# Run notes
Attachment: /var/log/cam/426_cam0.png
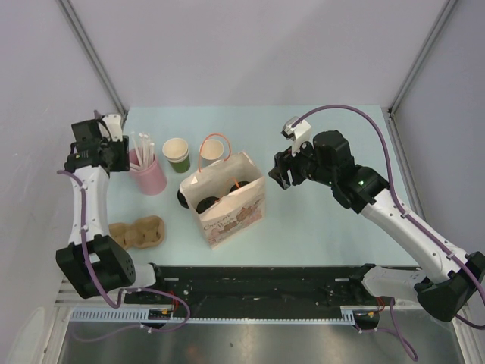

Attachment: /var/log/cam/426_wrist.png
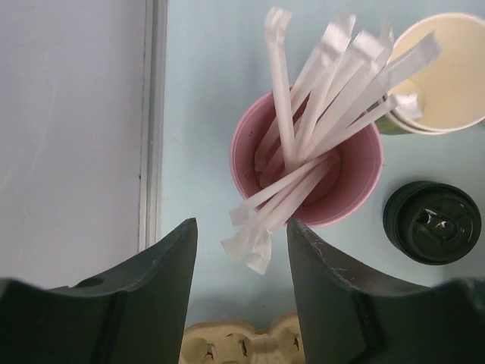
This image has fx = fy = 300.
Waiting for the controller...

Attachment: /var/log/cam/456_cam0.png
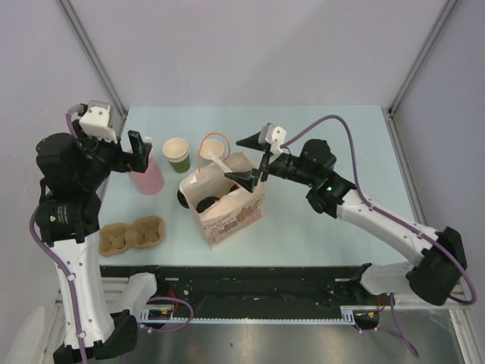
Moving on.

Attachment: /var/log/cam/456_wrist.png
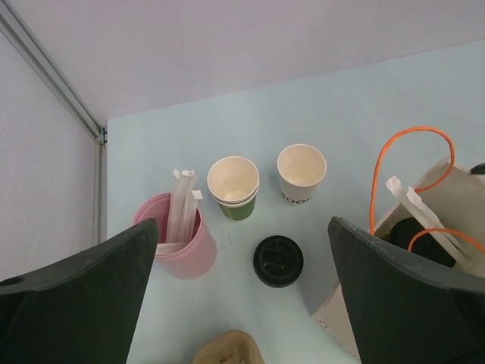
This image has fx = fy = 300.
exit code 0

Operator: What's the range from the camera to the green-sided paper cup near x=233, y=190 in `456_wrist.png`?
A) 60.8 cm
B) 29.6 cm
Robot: A)
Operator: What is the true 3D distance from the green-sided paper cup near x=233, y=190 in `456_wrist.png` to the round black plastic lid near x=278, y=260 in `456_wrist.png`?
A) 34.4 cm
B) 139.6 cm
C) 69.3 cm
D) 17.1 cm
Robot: D)
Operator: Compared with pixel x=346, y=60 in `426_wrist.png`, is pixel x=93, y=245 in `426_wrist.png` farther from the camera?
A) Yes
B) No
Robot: A)
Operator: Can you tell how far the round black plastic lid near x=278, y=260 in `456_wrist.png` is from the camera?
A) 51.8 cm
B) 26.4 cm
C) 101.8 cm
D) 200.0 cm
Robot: A)
